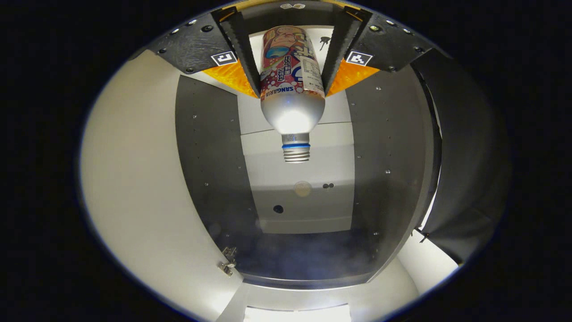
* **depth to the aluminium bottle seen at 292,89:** 9.8 centimetres
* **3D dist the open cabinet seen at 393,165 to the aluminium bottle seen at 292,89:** 19.9 centimetres
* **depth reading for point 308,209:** 45.3 centimetres
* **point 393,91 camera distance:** 13.8 centimetres
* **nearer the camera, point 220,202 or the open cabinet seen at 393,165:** The open cabinet seen at 393,165
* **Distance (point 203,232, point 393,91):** 41.6 centimetres
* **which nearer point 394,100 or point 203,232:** Point 394,100
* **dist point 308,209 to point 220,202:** 28.9 centimetres
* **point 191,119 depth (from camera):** 22.1 centimetres
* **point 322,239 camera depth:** 41.7 centimetres
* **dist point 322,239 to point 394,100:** 49.2 centimetres
